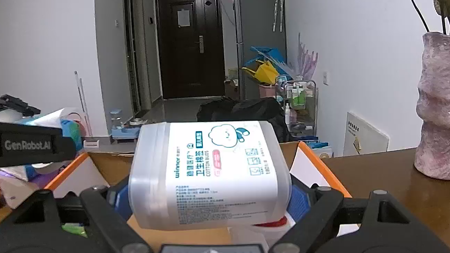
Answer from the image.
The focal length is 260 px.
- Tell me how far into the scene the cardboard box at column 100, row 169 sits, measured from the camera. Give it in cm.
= 36.5
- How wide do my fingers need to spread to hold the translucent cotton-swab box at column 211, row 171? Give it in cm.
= 7.4
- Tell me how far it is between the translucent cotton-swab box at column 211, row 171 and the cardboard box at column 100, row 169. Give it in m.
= 0.309
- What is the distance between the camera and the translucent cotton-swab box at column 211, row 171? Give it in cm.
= 11.5
